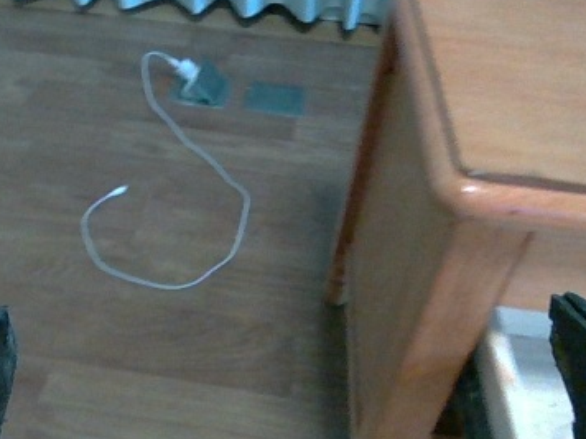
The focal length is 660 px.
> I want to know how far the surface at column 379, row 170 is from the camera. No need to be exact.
0.69 meters
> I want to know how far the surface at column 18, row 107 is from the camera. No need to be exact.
1.27 meters
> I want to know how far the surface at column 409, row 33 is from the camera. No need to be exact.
0.46 meters
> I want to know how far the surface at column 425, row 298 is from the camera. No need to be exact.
0.40 meters
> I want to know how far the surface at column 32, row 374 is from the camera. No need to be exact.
0.80 meters
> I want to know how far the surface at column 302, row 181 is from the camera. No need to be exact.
1.19 meters
